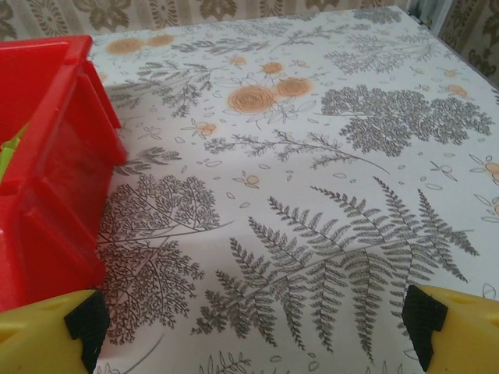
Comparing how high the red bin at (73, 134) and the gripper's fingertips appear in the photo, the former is higher.
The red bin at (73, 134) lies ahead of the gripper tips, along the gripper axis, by 3 in.
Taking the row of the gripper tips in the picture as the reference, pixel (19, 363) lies below it.
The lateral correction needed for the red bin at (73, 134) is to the left.
